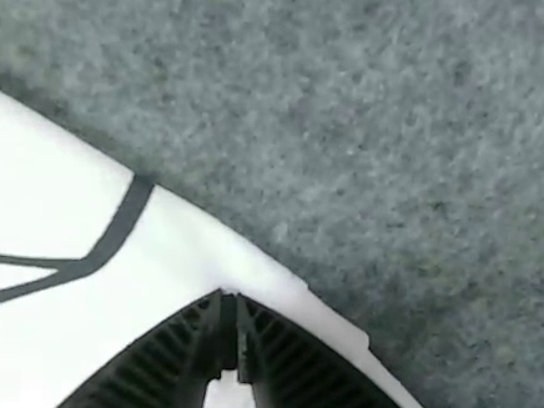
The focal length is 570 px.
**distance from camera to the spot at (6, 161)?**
107 mm

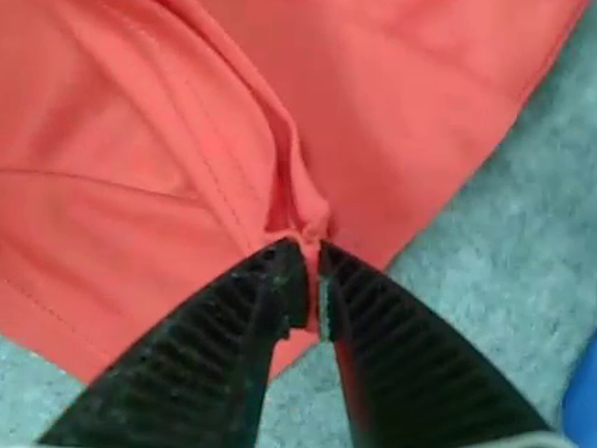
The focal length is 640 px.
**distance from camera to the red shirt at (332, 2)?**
183 mm

